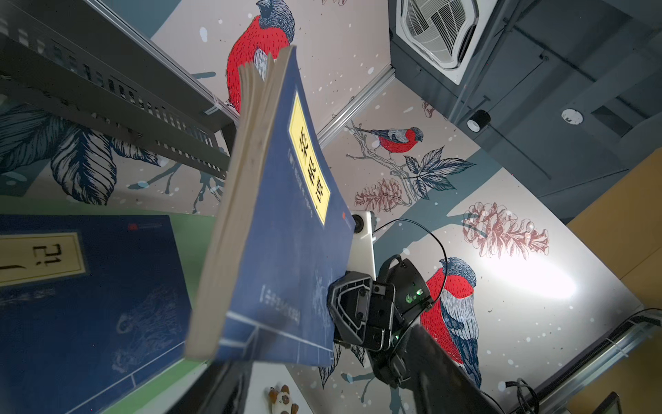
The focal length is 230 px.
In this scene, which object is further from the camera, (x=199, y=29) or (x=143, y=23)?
(x=199, y=29)

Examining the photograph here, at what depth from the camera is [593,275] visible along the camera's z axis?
65.7 cm

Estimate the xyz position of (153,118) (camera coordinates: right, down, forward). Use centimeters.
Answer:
(-23.0, -10.2, 30.4)

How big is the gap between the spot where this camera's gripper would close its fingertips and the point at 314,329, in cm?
7.8

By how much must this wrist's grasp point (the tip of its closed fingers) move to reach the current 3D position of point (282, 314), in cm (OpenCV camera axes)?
(-2.2, 0.0, 1.9)

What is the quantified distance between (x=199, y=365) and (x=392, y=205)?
0.655 meters

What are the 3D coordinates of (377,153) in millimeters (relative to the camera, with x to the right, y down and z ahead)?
(175, -166, 860)

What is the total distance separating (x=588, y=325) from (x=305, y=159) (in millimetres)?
973

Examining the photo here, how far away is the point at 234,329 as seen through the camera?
76mm

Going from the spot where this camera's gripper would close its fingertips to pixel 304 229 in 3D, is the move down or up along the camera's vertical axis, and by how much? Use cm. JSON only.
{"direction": "up", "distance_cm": 3.6}

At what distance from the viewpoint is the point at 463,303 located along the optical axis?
0.723 metres

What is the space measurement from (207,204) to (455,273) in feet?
2.763

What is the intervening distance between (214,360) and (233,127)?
1.790 ft

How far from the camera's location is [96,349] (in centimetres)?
16.9

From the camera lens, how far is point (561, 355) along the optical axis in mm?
663

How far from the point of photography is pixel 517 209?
712mm

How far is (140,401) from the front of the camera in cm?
31.0

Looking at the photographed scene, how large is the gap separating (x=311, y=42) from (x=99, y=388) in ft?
2.244

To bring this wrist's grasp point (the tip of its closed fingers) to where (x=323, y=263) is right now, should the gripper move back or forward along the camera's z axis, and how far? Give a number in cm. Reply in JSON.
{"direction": "forward", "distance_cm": 8.5}

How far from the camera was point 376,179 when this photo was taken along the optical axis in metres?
0.842

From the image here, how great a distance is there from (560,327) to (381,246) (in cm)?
53.9

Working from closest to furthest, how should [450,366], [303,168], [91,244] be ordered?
1. [450,366]
2. [303,168]
3. [91,244]

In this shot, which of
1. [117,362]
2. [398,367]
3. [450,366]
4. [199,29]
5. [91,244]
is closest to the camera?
[450,366]

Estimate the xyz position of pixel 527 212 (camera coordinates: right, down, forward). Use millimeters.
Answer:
(596, 31, 704)

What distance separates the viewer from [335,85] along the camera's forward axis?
2.569ft

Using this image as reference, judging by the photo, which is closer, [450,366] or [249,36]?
[450,366]

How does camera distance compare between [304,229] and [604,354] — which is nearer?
[304,229]
